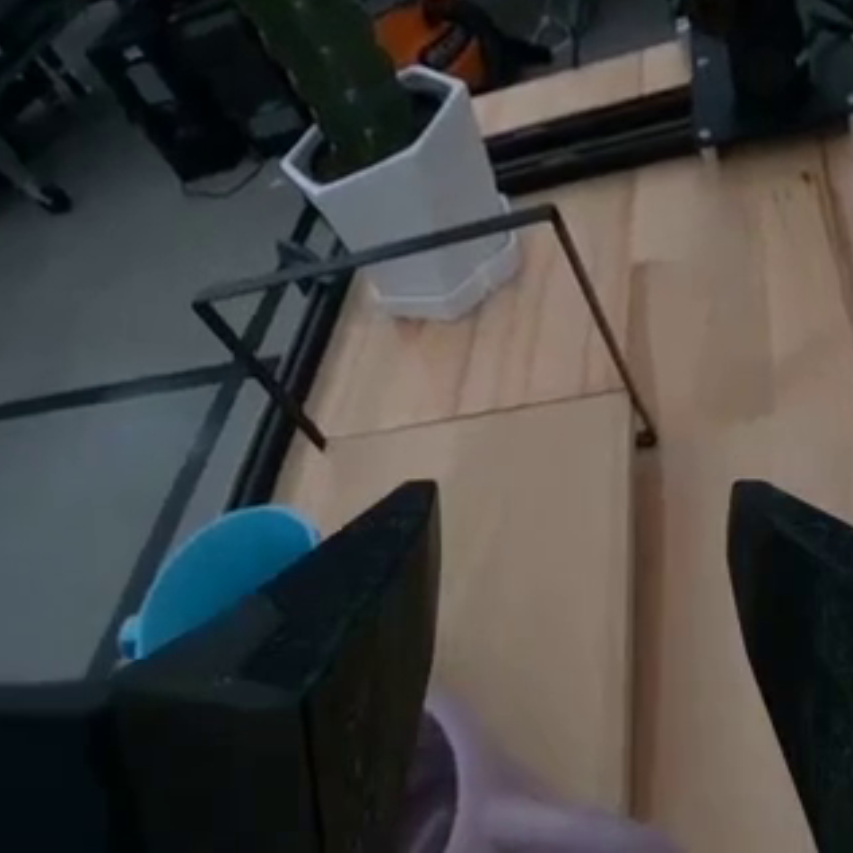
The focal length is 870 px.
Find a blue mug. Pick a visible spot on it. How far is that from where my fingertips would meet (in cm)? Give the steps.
Where the fingertips would meet: pixel (600, 529), depth ≈ 11.0 cm
Blue mug: pixel (259, 539), depth ≈ 39.2 cm
Forward = object depth − fingertip depth = 39.2 − 11.0 = 28.2 cm
Right of the fingertips ≈ -12.7 cm
Down from the fingertips ≈ 5.4 cm
Total distance = √(forward² + right² + down²) = √(28.2² + (-12.7)² + 5.4²) = 31.4 cm
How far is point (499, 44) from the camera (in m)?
2.817
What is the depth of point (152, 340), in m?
2.598
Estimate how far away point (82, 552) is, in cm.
206.1
